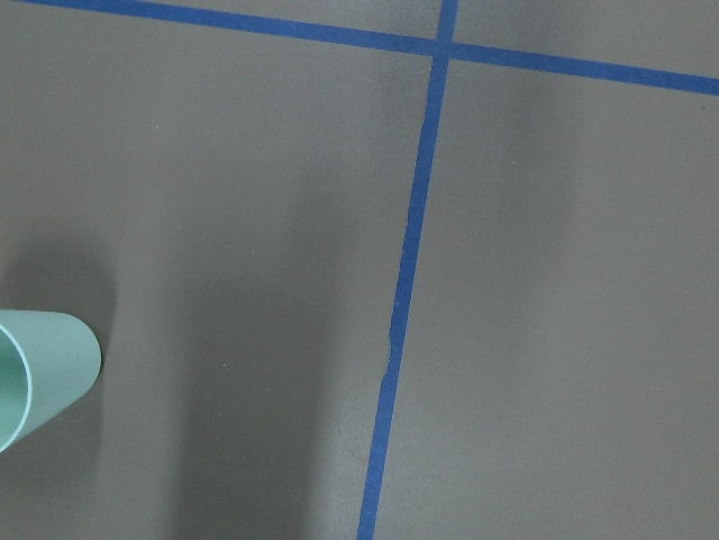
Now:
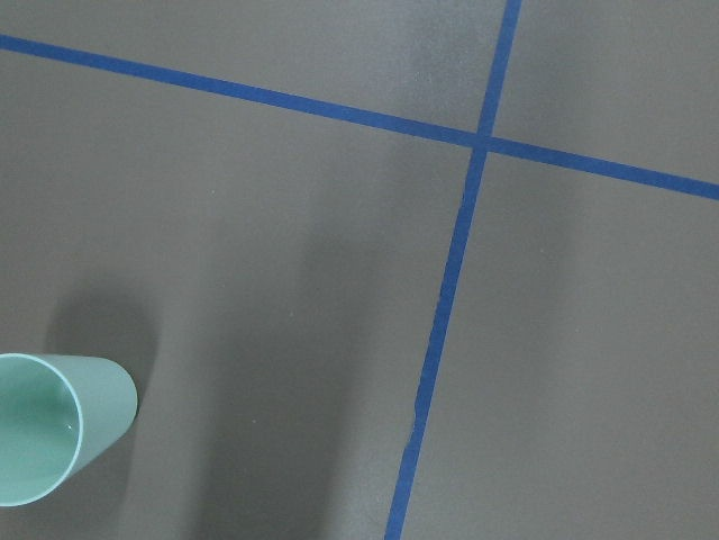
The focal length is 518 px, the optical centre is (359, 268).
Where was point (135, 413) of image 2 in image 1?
[99, 366]
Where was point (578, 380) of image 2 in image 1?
[557, 296]
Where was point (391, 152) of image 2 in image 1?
[345, 68]
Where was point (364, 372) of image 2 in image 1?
[335, 306]
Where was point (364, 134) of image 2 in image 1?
[315, 50]
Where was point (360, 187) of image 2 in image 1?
[314, 109]
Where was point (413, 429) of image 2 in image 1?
[390, 359]
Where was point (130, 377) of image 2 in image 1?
[91, 330]
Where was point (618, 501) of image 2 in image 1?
[604, 415]
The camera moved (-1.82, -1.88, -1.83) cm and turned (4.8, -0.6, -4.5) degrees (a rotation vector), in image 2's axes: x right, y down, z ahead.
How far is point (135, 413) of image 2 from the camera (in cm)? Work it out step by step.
Same point in image 1: (99, 366)
Lens distortion: small
With the camera's turn undone = (99, 366) rotated by (-4.8, 0.6, 4.5) degrees = (92, 390)
Shift in x = 92 - 135 = -43 px
Pixels from centre = 92 - 359 = -267 px
Depth = (focal length · move right - pixels from centre · move ahead) / shift = (518 · (-1.82) - (-267) · (-1.83)) / (-43) = (-942.76 - 488.61) / (-43) = -1431.37 / (-43) = 33.3 cm
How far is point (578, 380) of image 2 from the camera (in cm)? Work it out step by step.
Same point in image 1: (557, 296)
Lens distortion: small
With the camera's turn undone = (557, 296) rotated by (-4.8, 0.6, 4.5) degrees = (561, 356)
Shift in y = 356 - 380 = -24 px
Pixels from centre = 356 - 268 = 88 px
Depth = (focal length · move down - pixels from centre · move ahead) / shift = (518 · (-1.88) - 88 · (-1.83)) / (-24) = (-973.84 - (-161.04)) / (-24) = -812.8 / (-24) = 33.9 cm
